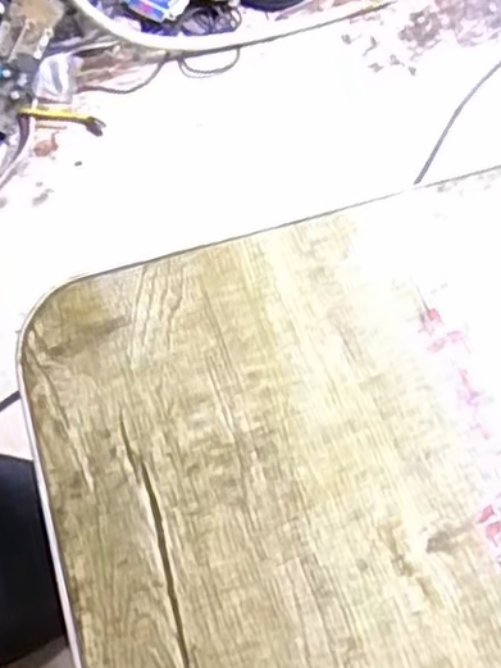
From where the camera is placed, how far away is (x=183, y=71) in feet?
3.586

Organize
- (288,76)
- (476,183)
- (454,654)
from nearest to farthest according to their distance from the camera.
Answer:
(454,654), (476,183), (288,76)

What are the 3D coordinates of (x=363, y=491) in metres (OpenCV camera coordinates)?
(0.049, 0.066, 0.359)

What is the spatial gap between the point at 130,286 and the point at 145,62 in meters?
0.774

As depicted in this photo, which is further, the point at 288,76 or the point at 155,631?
the point at 288,76

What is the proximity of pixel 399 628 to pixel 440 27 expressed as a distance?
98.6cm

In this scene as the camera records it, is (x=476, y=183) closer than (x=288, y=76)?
Yes

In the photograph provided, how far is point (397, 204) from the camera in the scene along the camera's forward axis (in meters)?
0.429

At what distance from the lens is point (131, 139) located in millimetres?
1049

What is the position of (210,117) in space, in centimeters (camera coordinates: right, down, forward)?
(-5.2, -29.1, 108.7)

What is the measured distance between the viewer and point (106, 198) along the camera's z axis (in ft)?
3.361

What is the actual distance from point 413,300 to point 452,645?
15.4 cm

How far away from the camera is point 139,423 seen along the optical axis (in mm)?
378

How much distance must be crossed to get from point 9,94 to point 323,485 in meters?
0.784

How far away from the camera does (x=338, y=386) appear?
382 mm

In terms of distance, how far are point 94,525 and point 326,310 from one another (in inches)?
5.53

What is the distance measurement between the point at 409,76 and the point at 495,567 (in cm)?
88.7

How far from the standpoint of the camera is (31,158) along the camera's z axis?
102.0 centimetres

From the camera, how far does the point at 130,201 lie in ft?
3.381

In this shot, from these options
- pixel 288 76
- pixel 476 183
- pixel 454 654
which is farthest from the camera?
pixel 288 76

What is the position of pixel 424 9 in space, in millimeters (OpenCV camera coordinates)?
(251, -469, 1132)

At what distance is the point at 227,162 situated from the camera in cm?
107.1
